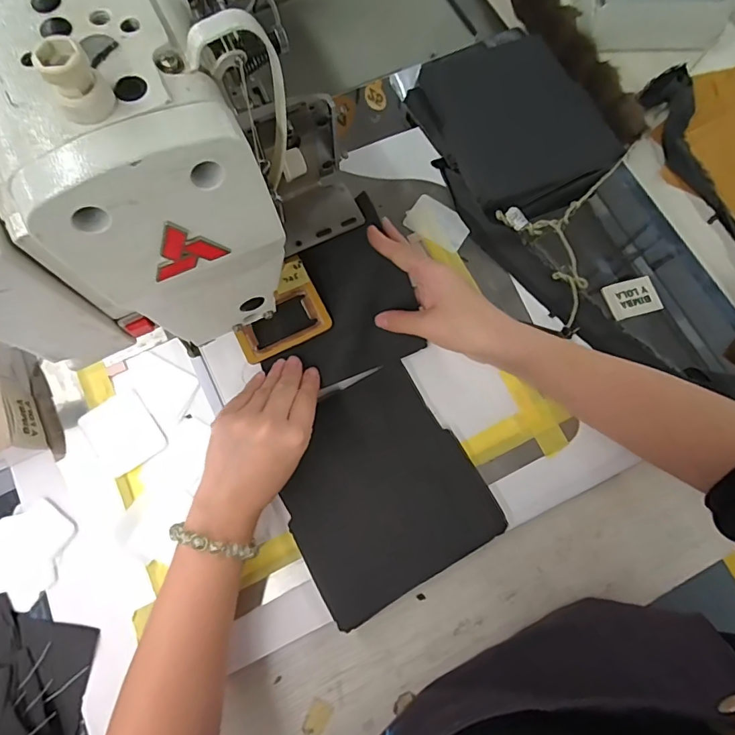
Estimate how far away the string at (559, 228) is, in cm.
46.9
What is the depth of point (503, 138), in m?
0.443
